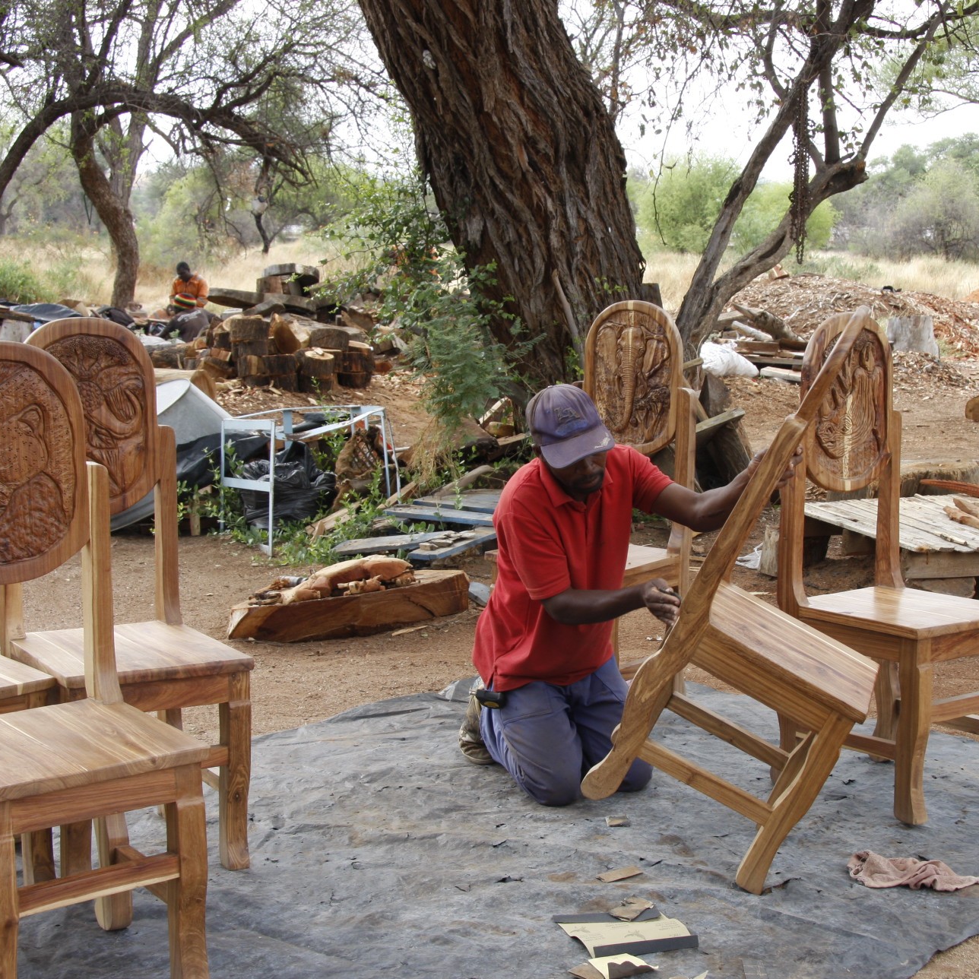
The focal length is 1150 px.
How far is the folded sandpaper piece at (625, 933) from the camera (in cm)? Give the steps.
Edge pixels: (553, 918), (698, 943)
Physical size ≈ 33.1 cm
Apparent size = sqrt((698 - 553)^2 + (943 - 918)^2) = 147 px
Depth = focal length * physical size / apparent size = 1150 * 33.1 / 147 = 258.9 cm
